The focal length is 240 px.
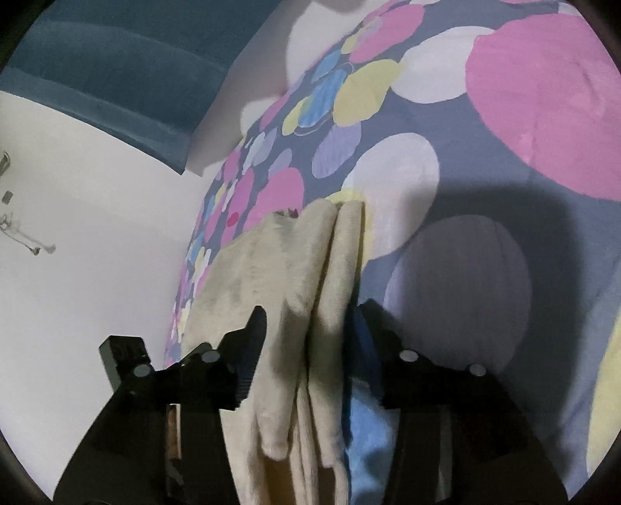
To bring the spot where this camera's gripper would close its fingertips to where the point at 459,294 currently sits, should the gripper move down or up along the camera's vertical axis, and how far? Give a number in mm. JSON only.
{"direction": "up", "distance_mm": 19}

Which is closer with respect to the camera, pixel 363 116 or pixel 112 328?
pixel 363 116

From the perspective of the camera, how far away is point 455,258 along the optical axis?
0.092 metres

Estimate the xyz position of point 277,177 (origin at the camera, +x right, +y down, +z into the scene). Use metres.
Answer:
(-0.048, -0.106, 0.328)

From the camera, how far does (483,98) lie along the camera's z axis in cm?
9.4

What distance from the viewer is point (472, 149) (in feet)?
0.318

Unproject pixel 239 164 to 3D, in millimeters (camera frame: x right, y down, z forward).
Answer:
(-194, -235, 597)

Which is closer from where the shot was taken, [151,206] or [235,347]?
[235,347]

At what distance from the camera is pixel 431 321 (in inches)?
3.62

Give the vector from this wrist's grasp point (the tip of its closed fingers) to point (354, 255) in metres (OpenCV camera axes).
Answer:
(0.025, -0.034, 0.012)

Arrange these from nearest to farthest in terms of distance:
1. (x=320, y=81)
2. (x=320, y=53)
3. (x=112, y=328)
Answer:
(x=320, y=81), (x=320, y=53), (x=112, y=328)

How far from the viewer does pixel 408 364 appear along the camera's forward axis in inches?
2.72

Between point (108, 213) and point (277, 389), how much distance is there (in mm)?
1424

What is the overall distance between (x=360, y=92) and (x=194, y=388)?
283 mm

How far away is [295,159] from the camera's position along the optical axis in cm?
29.9

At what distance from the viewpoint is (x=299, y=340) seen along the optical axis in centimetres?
12.4

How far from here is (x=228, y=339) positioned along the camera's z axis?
0.280 feet

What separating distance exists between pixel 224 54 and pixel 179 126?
0.236 m

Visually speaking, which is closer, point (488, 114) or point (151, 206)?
point (488, 114)

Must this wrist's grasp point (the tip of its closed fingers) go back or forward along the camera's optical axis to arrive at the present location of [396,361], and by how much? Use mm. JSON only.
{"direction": "back", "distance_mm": 58}

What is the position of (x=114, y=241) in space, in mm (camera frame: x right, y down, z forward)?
(-1037, -52, 944)

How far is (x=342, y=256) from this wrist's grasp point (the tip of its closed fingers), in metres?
0.040

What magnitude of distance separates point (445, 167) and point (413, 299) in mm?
73

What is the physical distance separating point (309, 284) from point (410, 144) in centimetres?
11.1

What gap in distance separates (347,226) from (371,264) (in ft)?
0.099

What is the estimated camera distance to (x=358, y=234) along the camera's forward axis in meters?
0.146

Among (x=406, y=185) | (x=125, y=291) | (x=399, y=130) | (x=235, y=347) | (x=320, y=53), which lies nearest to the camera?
(x=235, y=347)
